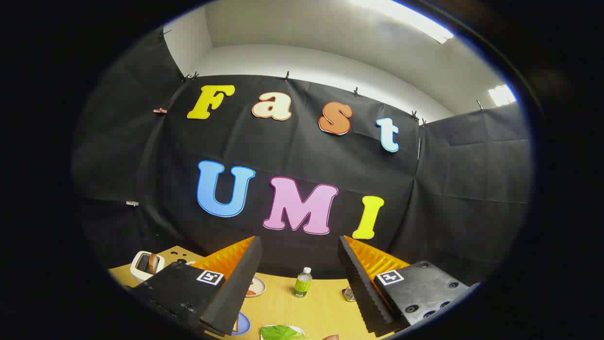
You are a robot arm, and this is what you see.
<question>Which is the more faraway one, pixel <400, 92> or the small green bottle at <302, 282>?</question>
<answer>pixel <400, 92></answer>
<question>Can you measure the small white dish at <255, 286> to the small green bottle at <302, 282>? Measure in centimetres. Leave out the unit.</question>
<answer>23.7</answer>
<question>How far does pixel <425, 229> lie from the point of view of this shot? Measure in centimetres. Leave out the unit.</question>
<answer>70.4</answer>
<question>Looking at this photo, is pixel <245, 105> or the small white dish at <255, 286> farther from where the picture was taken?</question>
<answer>pixel <245, 105></answer>
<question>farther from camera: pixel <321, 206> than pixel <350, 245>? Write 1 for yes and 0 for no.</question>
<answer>1</answer>
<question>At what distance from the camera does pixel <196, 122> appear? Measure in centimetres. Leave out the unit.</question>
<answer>78.2</answer>
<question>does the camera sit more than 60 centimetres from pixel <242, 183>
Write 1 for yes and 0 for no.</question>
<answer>1</answer>
